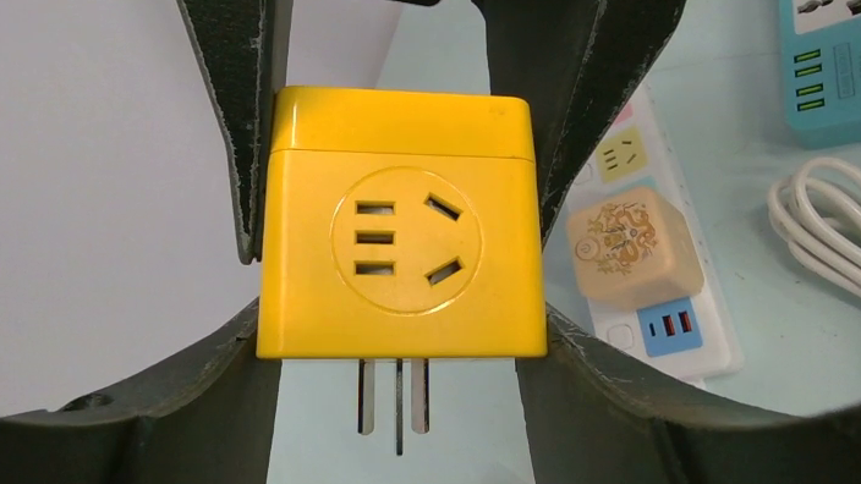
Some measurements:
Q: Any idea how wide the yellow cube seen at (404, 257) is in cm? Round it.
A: 6
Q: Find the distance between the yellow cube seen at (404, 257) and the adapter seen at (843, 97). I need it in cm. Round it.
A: 31
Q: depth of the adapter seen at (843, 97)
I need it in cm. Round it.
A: 29
